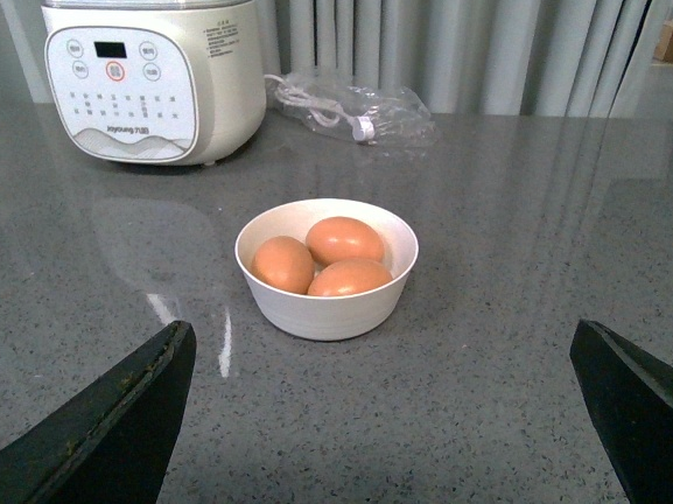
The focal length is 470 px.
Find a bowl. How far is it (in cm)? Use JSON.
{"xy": [314, 317], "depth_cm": 26.8}
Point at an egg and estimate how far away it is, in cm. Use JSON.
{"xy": [348, 277], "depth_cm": 27.6}
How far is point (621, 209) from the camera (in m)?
0.443
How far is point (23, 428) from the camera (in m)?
0.236
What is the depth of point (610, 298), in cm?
32.7
